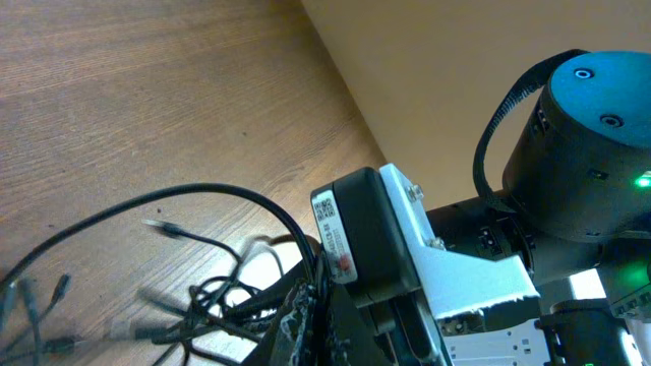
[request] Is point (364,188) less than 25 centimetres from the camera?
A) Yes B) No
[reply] A
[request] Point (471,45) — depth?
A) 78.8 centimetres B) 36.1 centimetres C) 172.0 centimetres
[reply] A
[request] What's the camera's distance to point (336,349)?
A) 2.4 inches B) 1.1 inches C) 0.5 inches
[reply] A
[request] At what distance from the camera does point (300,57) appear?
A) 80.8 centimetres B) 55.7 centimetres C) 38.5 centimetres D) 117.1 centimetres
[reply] A
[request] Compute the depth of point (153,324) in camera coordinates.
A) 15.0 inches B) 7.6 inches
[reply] A
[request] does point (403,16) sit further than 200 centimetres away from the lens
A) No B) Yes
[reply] A
